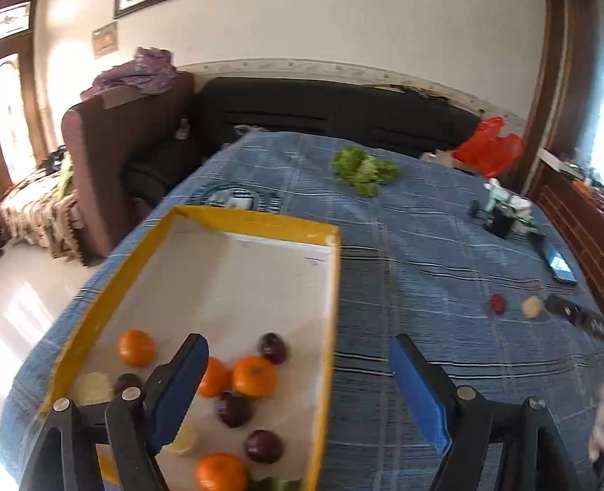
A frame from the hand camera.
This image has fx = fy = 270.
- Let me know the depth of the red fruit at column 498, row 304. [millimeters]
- ~288 mm
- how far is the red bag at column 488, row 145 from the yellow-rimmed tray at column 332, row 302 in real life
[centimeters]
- ~121.5 cm
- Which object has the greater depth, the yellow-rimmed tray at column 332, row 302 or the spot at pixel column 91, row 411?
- the yellow-rimmed tray at column 332, row 302
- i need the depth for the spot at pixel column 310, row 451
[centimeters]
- ~16.5 cm
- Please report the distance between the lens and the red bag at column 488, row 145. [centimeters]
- ~96.9 cm
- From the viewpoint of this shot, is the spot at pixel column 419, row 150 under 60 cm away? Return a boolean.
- false
